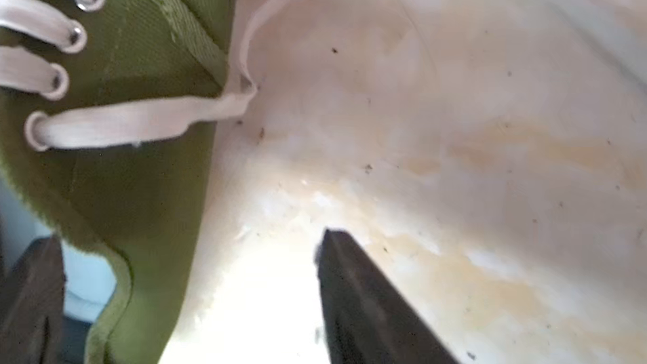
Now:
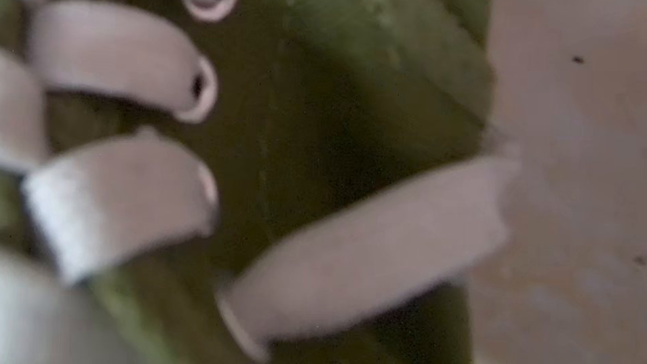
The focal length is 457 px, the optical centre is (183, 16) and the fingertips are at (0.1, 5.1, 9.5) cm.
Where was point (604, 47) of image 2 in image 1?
[347, 40]
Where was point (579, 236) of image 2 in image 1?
[337, 155]
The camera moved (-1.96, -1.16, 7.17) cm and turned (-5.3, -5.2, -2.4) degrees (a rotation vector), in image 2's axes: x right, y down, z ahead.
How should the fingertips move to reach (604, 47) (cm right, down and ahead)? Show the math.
In image 1: (347, 40)
Lens distortion: small
Without the rotation = (347, 40) rotated by (5.3, 5.2, 2.4) degrees = (395, 6)
Disparity in x = 395 - 604 = -209 px
Pixels from centre = 395 - 183 = 212 px
Depth = (focal length * move right - pixels from centre * move ahead) / disparity = (457 * (-1.96) - 212 * 7.17) / (-209) = (-895.72 - 1520.04) / (-209) = -2415.76 / (-209) = 11.6 cm
Right of the camera = (x - centre x) * depth / focal length = (604 - 183) * 11.6 / 457 = 10.7 cm
Down from the camera = (y - centre y) * depth / focal length = (47 - 16) * 11.6 / 457 = 0.8 cm
From the fingertips = (right, down, depth) - fingertips = (10.7, 0.8, 11.6) - (0.1, 5.1, 9.5) = (10.6, -4.3, 2.1) cm
Would the fingertips close on that exact spot? no
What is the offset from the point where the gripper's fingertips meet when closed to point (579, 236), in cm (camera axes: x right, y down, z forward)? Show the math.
In image 1: (337, 155)
Lens distortion: small
Without the rotation = (337, 155) rotated by (5.3, 5.2, 2.4) degrees = (375, 121)
Disparity in x = 375 - 579 = -204 px
Pixels from centre = 375 - 183 = 192 px
Depth = (focal length * move right - pixels from centre * move ahead) / disparity = (457 * (-1.96) - 192 * 7.17) / (-204) = (-895.72 - 1376.64) / (-204) = -2272.36 / (-204) = 11.1 cm
Right of the camera ≈ 9.6 cm
Down from the camera ≈ 5.1 cm
From the fingertips = (right, down, depth) - fingertips = (9.6, 5.1, 11.1) - (0.1, 5.1, 9.5) = (9.5, 0.0, 1.6) cm
Would the fingertips close on that exact spot? no
